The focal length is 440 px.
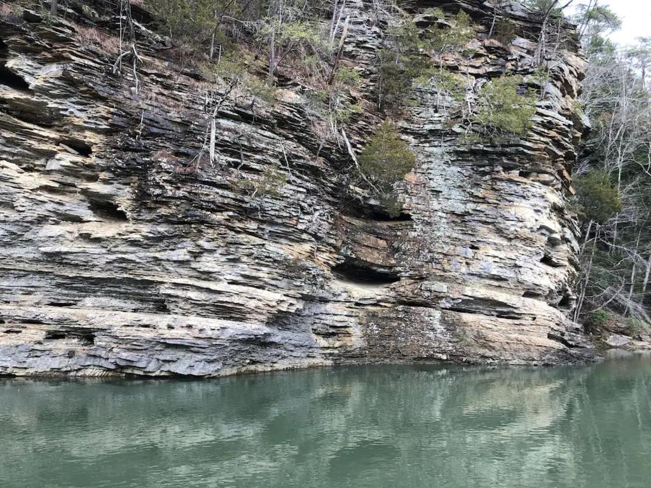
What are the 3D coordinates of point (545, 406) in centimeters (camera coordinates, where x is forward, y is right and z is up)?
(1143, 577, -428)

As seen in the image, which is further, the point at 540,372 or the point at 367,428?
the point at 540,372

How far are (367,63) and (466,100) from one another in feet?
19.4

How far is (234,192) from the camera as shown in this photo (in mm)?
15531

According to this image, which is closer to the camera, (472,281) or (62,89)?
(62,89)

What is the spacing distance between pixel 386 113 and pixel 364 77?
274cm

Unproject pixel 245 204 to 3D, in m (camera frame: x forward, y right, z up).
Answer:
(15.60, -2.86, 1.42)

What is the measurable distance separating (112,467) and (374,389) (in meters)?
7.92

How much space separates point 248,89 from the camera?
17594mm

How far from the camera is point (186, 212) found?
47.8ft

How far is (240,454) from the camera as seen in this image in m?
7.46

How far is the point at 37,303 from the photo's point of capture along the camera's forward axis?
12.7 meters

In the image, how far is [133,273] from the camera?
1355 centimetres

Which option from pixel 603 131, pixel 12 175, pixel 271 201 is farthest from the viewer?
pixel 603 131

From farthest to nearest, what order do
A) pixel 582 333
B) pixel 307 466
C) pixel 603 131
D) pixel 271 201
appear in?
pixel 603 131, pixel 582 333, pixel 271 201, pixel 307 466

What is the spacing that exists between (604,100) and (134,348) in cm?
3124

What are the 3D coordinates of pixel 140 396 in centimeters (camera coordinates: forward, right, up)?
(1120, -477, -392)

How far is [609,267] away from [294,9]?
24.5 metres

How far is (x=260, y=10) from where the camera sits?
2234 centimetres

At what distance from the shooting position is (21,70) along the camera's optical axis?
13.9 meters

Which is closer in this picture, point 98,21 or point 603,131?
point 98,21

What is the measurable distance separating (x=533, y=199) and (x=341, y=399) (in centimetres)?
1404

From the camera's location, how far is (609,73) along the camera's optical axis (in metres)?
31.2
